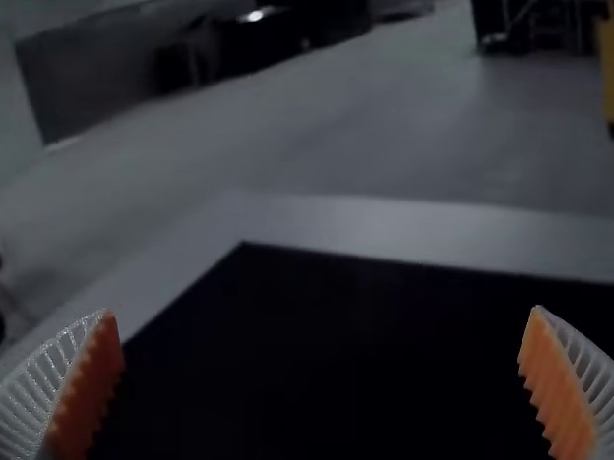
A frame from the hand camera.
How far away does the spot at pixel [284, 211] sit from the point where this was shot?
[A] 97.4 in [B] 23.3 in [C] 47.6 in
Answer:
C
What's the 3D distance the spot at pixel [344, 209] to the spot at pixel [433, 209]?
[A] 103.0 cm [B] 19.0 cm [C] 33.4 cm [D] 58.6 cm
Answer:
B
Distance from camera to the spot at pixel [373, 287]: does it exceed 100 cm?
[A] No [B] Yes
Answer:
A
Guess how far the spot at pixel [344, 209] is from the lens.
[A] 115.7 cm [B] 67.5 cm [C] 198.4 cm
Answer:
A
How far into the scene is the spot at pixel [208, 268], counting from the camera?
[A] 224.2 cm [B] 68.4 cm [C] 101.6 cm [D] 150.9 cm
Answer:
C
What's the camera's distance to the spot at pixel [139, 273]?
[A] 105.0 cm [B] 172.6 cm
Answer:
A
